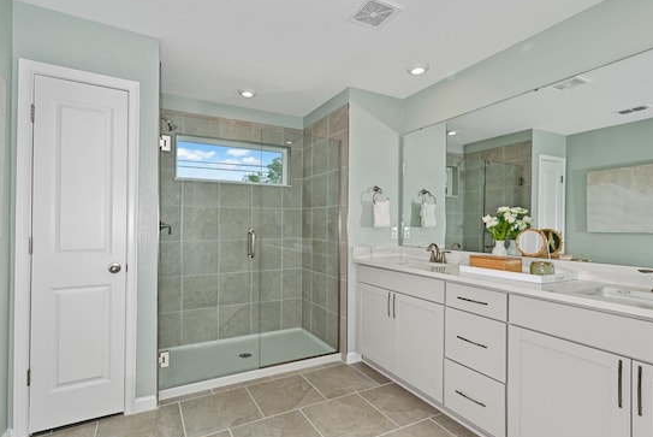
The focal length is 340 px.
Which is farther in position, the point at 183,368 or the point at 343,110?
the point at 343,110

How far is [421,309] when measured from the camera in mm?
2279

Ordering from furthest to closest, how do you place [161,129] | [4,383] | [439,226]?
[439,226]
[161,129]
[4,383]

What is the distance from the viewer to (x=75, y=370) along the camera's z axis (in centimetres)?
195

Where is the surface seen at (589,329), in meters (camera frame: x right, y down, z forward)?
(1.09, 0.46, 1.40)

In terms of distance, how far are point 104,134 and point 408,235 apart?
2496mm

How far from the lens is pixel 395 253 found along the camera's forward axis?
324 centimetres

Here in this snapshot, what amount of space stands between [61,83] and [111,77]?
0.26m

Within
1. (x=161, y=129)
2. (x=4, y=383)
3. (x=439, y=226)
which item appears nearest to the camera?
(x=4, y=383)

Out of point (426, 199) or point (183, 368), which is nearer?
point (183, 368)

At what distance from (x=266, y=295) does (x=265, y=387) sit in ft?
2.67

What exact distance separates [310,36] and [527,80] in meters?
1.43

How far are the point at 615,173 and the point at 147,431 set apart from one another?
2984 mm

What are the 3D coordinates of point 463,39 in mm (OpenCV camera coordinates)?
(894, -1166, 2273)

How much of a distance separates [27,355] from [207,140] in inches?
79.5

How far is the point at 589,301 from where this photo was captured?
1.40 m

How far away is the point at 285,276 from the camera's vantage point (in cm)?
320

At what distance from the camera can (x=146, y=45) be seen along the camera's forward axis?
2.25m

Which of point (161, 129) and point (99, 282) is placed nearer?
point (99, 282)

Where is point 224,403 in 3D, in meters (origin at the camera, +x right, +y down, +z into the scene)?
(-0.70, 1.26, 2.25)

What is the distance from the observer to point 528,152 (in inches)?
89.2

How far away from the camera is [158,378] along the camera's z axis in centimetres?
228

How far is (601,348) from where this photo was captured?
1.36 m
